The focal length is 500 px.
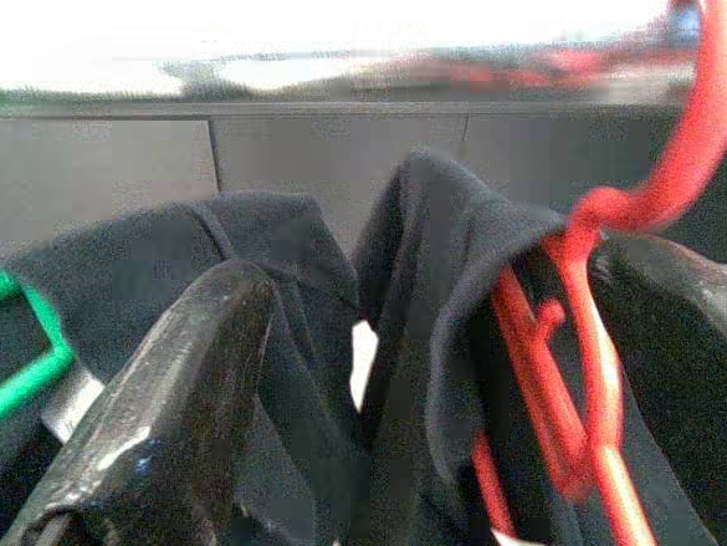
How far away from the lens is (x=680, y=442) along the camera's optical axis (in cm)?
7.5

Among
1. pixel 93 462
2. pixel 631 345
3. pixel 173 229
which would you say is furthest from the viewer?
pixel 173 229

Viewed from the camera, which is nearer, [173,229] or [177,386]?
[177,386]

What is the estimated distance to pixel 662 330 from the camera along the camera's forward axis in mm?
77

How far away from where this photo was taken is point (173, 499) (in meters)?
0.058

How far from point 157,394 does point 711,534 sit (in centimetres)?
7.1

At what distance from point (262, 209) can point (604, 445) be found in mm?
123

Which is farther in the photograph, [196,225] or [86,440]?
[196,225]

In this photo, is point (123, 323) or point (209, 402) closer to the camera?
point (209, 402)

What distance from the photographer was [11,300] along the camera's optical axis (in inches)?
3.78

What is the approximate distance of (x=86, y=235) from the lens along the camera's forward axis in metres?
0.103

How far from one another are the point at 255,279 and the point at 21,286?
4.6 cm

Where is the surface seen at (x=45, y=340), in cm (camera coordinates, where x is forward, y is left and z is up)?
(10.2, 6.6, -1.4)

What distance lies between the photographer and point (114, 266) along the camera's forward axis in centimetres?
10.4

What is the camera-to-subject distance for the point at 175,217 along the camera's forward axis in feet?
0.396

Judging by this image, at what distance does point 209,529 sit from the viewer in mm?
65

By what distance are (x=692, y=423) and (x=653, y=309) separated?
0.017 metres

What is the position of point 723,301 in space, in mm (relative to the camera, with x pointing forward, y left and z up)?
(69, -49, -4)

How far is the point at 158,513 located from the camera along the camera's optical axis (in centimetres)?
5.7

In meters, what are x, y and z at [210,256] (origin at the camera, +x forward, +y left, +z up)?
(0.127, 0.039, 0.004)

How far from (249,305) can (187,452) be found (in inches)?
1.06

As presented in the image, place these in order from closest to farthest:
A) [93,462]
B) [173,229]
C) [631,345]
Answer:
[93,462] → [631,345] → [173,229]
